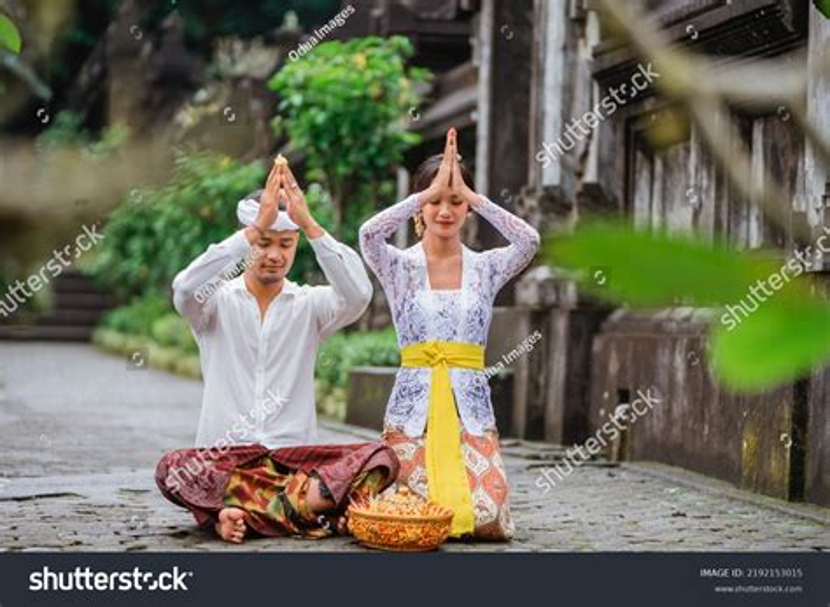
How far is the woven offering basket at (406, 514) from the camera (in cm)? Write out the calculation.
Edges: (346, 518), (452, 518)
True size ~ 30.7 cm
Size in pixels = 452 - 346 = 106 px
Focal length ~ 2730 px
Depth = focal length * true size / size in pixels = 2730 * 30.7 / 106 = 790.7 cm
